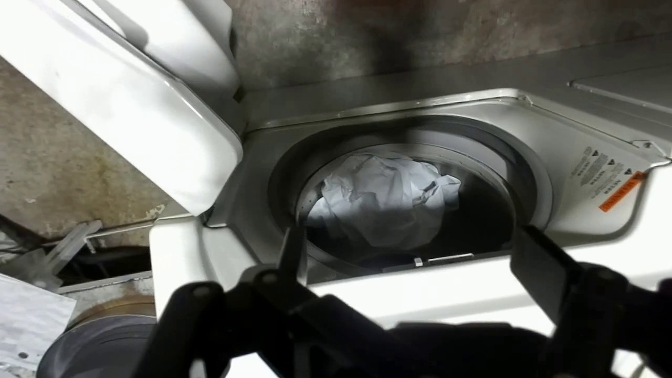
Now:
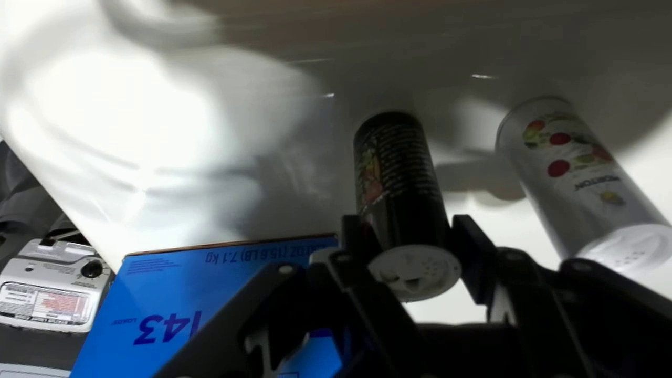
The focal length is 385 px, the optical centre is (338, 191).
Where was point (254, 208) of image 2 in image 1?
out of view
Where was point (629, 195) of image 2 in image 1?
out of view
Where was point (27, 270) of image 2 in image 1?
out of view
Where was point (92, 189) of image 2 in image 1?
out of view
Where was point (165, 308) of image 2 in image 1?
out of view
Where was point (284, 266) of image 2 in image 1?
on the gripper
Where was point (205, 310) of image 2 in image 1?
out of view
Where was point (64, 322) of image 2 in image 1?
out of view
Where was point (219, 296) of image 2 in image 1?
out of view
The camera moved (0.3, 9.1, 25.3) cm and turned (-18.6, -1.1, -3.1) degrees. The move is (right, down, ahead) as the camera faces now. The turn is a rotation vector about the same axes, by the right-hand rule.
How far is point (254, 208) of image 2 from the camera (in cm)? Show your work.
Match in image 1: out of view, so can't triangulate
Estimated depth: about 25.6 cm
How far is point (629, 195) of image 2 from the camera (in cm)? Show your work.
Match in image 1: out of view, so can't triangulate
Estimated depth: about 14.7 cm
